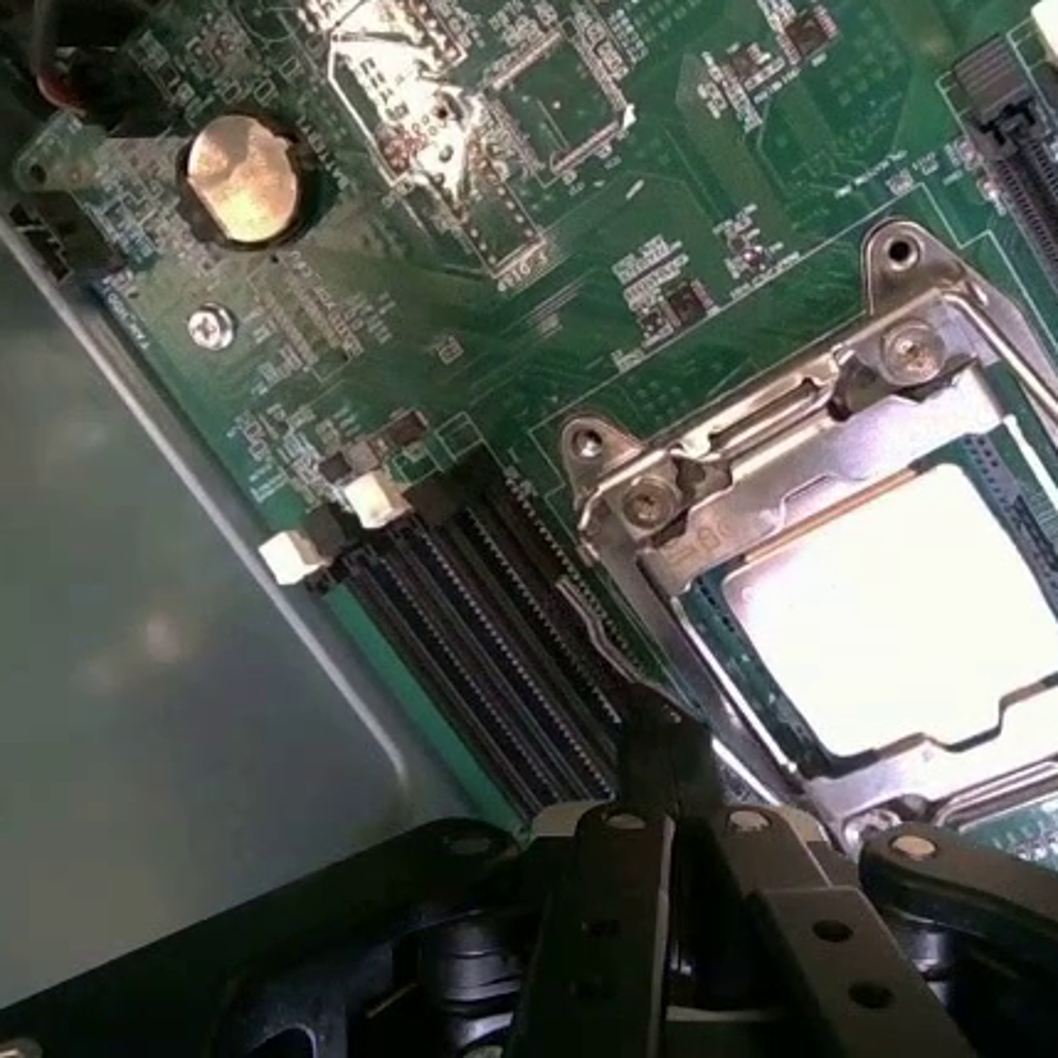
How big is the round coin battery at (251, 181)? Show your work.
True size ≈ 2.1 cm
Opposite edges: (209, 124), (290, 233)
Size in the image = √((290 - 209)² + (233 - 124)²) = 136 px
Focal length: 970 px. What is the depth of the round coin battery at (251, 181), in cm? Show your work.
Depth = focal length · true size / size in the image = 970 · 2.1 / 136 = 15.0 cm
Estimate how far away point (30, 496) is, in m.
0.146
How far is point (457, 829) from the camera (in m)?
0.107
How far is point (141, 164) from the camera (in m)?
0.163
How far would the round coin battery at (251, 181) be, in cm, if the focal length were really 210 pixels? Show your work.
Depth = focal length · true size / size in the image = 210 · 2.1 / 136 = 3.2 cm
